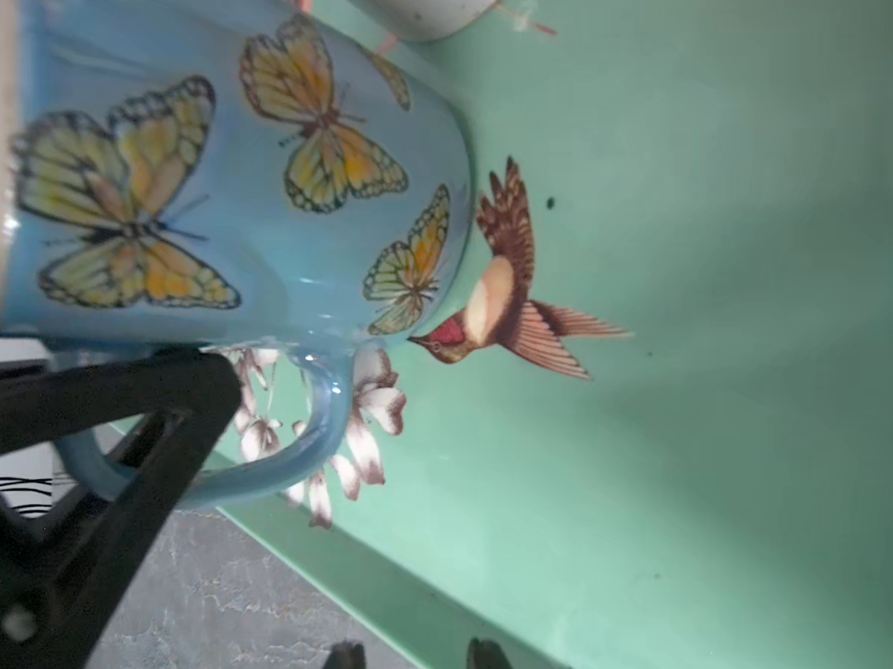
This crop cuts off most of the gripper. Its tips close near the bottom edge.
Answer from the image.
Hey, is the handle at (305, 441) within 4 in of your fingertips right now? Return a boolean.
true

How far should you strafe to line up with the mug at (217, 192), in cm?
left by 3.9 cm

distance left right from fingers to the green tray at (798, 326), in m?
right by 0.076 m

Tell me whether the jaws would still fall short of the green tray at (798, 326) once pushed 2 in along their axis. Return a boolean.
false

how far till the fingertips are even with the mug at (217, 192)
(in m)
around 0.039 m

